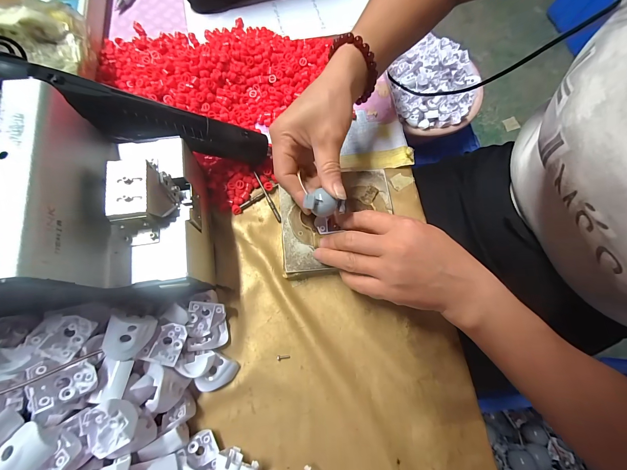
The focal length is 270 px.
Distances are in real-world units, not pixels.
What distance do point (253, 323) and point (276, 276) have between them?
0.051 metres

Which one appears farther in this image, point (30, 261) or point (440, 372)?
point (440, 372)

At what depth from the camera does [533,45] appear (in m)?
1.550

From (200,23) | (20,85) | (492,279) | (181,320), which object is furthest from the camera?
(200,23)

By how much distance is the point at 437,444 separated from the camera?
24.7cm

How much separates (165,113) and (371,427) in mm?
337

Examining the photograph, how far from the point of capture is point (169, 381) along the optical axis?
0.721 feet

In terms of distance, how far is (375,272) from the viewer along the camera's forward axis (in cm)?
21.6

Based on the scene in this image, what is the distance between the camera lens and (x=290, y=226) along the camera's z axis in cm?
27.3

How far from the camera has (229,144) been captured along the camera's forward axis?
270 millimetres

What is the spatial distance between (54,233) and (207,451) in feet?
0.695

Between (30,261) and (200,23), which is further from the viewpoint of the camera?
(200,23)

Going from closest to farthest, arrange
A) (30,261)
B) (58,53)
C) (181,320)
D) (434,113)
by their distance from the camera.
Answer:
(30,261), (181,320), (58,53), (434,113)

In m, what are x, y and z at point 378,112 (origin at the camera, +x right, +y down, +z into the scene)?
(0.084, -0.158, 0.350)

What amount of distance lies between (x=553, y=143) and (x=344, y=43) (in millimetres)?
188

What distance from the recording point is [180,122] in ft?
0.793

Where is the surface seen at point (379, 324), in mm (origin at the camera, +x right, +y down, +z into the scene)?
(66, 90, 274)

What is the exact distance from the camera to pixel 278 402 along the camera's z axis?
0.252 metres

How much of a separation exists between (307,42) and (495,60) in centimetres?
178.8

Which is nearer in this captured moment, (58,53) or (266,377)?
(266,377)

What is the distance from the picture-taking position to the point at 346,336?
0.267 m

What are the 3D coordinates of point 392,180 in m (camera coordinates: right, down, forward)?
(0.094, -0.064, 0.321)

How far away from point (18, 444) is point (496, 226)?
1.503 ft
